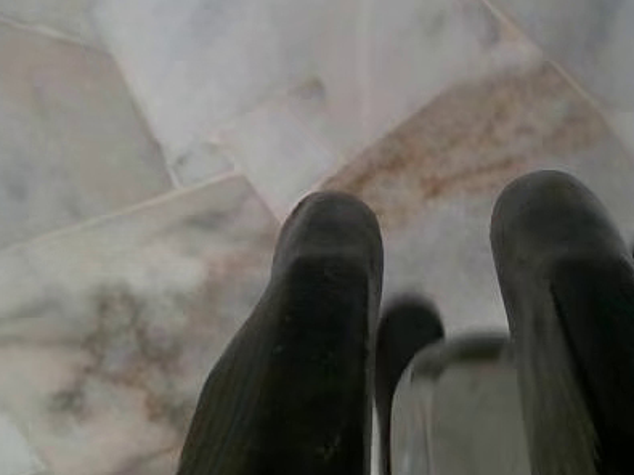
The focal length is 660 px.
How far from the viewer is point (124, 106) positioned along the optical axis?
0.637 metres

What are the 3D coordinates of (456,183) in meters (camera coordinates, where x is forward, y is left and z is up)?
(0.620, -0.136, 0.052)

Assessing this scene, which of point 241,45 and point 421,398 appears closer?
point 421,398

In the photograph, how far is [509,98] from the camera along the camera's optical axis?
24.06 inches

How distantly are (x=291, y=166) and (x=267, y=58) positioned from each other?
0.106m

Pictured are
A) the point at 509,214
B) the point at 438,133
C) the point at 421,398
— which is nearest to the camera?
the point at 509,214

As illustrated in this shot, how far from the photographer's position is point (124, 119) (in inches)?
25.11

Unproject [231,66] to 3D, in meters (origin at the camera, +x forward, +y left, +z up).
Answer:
(0.628, 0.080, 0.164)

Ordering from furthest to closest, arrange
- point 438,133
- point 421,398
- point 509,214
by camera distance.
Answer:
point 438,133
point 421,398
point 509,214

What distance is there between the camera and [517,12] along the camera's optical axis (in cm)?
60.5

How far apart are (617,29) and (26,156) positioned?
1.911 feet

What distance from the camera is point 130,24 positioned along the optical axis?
0.631 m

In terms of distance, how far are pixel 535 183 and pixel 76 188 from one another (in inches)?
23.77

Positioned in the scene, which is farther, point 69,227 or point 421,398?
point 69,227

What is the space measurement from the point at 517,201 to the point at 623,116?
585 mm

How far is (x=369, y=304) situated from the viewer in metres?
0.083

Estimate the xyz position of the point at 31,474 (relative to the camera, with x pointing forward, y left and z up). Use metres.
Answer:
(0.666, 0.265, -0.221)

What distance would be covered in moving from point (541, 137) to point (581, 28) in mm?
116

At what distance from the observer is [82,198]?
64.6 centimetres

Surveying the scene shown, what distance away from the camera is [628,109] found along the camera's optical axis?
60.4 cm

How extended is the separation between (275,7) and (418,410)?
47.7 cm

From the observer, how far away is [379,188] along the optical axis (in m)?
0.626

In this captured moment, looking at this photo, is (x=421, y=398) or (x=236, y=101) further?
(x=236, y=101)
